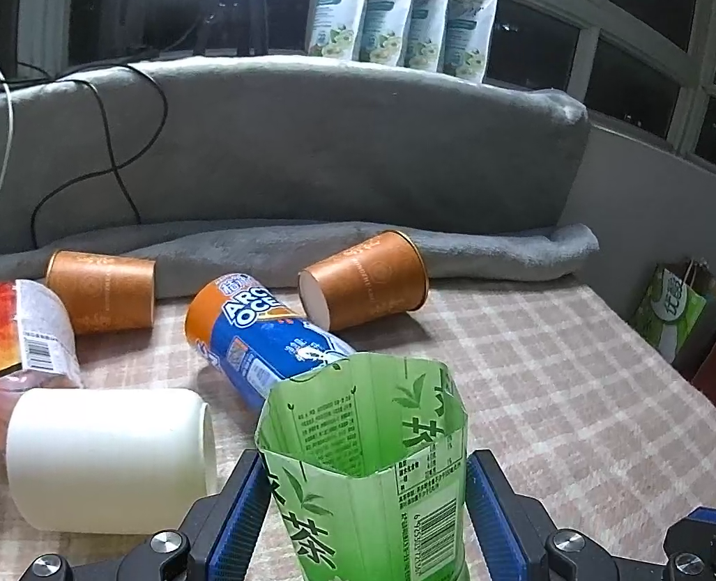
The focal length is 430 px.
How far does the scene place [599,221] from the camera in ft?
1.681

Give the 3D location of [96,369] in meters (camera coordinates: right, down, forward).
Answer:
(-0.185, 0.050, 0.260)

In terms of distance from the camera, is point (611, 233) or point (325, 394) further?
point (611, 233)

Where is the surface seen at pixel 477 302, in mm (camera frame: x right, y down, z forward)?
(110, 10, 389)

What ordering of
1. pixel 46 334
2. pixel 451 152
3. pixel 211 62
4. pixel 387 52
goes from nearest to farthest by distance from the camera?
pixel 46 334, pixel 211 62, pixel 451 152, pixel 387 52

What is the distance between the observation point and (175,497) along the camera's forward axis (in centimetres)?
14.9

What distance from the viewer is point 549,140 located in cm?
42.3

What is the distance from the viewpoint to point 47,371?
0.563 feet

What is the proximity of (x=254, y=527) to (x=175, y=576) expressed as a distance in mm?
31

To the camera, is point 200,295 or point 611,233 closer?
point 200,295

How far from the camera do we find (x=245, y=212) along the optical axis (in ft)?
1.236

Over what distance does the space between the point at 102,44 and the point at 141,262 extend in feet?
3.093

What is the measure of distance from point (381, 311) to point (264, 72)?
221mm

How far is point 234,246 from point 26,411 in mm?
226

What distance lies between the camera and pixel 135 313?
28.1 centimetres

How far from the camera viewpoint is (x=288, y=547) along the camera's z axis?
17.7 cm

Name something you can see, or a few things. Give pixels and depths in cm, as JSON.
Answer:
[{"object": "blue-labelled bottle cup", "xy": [265, 345], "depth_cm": 21.9}, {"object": "white cup", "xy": [105, 457], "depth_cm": 14.2}, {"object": "checked blanket", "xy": [586, 429], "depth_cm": 26.2}, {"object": "green cup", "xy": [377, 513], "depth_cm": 8.8}, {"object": "grey rolled blanket", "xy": [238, 248], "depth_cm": 34.7}]

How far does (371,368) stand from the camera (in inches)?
5.10
